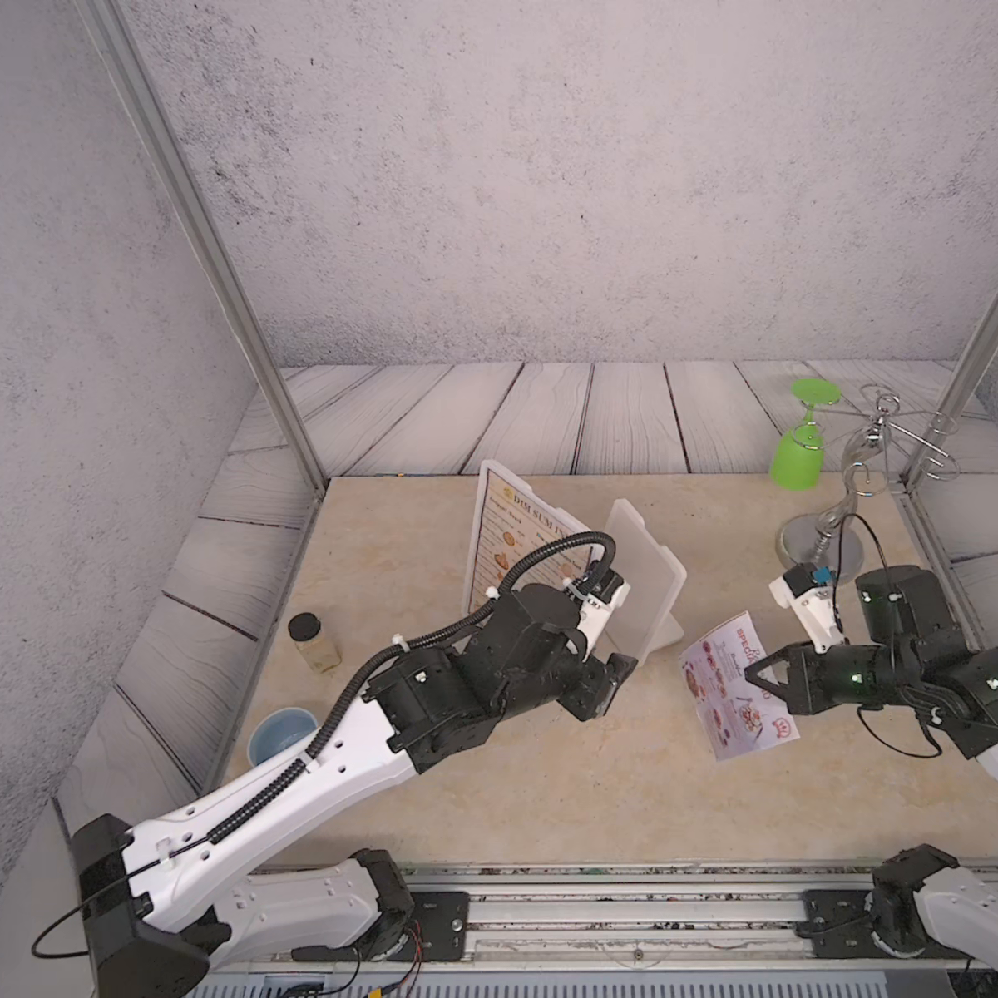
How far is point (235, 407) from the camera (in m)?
1.00
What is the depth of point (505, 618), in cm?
49.9
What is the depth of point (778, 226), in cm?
91.2
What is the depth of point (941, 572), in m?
1.13
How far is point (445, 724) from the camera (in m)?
0.47
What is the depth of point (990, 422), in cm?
104.1
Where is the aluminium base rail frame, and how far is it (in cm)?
(595, 929), 75.8 cm
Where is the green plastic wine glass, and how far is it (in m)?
(797, 455), 1.024 m
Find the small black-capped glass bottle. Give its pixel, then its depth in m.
(304, 628), 0.910 m
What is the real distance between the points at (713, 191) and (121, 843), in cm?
95.0
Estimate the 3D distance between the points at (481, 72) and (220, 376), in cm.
57.2
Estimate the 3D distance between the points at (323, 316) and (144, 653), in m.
0.56
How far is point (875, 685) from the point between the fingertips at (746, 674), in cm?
15.0
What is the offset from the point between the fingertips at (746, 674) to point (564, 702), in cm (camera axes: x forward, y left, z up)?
-8.7, 20.3, -0.6
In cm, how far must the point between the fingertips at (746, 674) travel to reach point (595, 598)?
23.2
